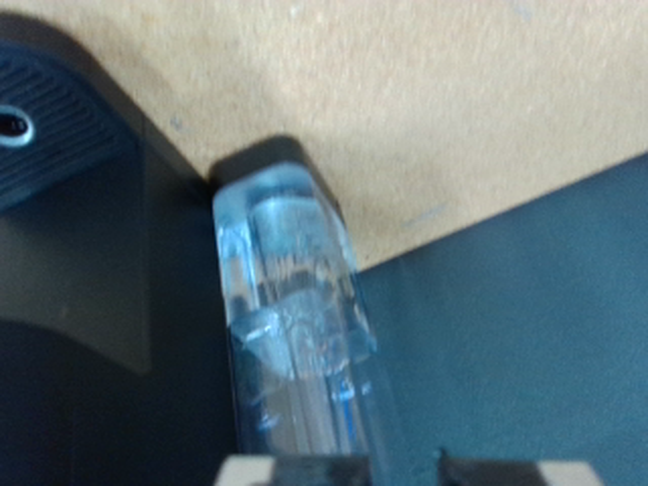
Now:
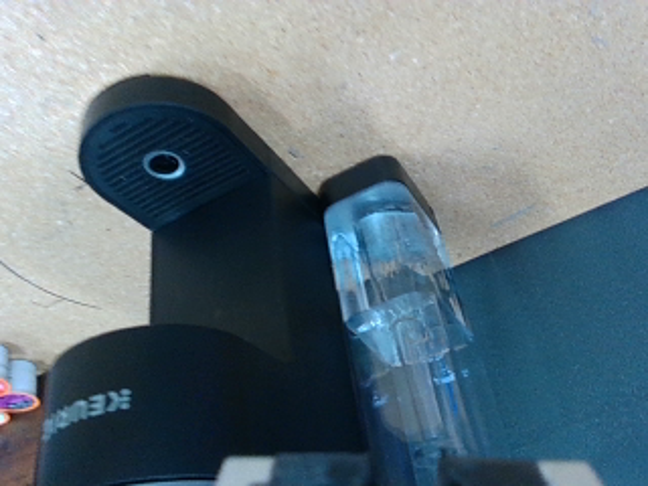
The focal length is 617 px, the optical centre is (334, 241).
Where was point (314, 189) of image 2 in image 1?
[203, 172]
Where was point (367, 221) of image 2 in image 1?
[262, 210]
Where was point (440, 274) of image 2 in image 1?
[344, 276]
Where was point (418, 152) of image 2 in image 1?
[323, 133]
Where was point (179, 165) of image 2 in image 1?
[27, 127]
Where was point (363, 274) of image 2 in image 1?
[255, 270]
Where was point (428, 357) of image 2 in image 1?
[325, 369]
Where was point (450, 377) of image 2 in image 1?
[350, 393]
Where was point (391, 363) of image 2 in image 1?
[284, 377]
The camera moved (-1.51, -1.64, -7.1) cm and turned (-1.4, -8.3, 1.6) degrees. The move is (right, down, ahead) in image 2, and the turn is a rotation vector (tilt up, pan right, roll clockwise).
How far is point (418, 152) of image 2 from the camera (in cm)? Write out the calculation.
In image 1: (323, 133)
Lens distortion: small
Corrected for the turn = (323, 133) rotated by (1.4, 8.3, -1.6) degrees = (410, 116)
Parallax in y = 116 - 152 = -36 px
Pixels from centre = 116 - 241 = -125 px
Depth = (focal length * move down - pixels from centre * move ahead) / parallax = (617 * (-1.64) - (-125) * (-7.1)) / (-36) = (-1011.88 - 887.5) / (-36) = -1899.38 / (-36) = 52.8 cm
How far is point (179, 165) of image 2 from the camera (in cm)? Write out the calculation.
In image 1: (27, 127)
Lens distortion: small
Corrected for the turn = (27, 127) rotated by (1.4, 8.3, -1.6) degrees = (128, 125)
Parallax in x = 128 - 179 = -51 px
Pixels from centre = 128 - 334 = -206 px
Depth = (focal length * move right - pixels from centre * move ahead) / parallax = (617 * (-1.51) - (-206) * (-7.1)) / (-51) = (-931.67 - 1462.6) / (-51) = -2394.27 / (-51) = 46.9 cm
